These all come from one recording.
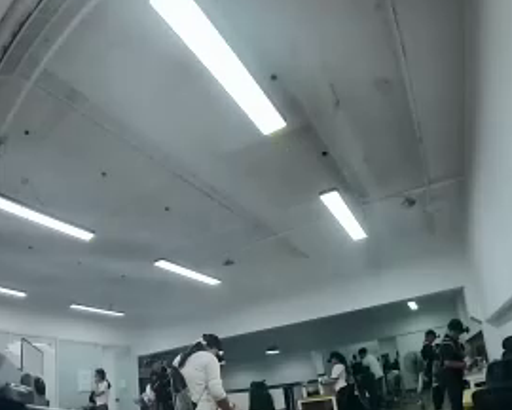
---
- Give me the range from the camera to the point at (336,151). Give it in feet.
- Estimated at 10.1 feet.
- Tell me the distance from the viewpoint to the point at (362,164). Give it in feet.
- Its depth is about 10.4 feet.
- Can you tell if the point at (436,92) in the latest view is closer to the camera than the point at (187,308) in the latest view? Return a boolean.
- True
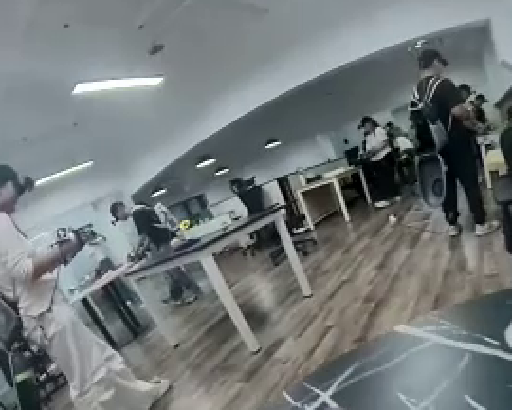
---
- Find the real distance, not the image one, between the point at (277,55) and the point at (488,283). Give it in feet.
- Somewhere around 12.7 feet.
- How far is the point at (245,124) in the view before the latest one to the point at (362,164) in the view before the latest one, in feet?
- Best guess: 4.3 feet.
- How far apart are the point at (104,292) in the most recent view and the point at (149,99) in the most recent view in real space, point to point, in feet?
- Looks like 10.1 feet.
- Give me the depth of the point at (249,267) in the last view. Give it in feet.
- About 13.5 feet from the camera.
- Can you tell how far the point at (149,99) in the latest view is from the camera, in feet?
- Maybe 16.8 feet.
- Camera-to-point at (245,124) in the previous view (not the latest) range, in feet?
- Around 9.7 feet.
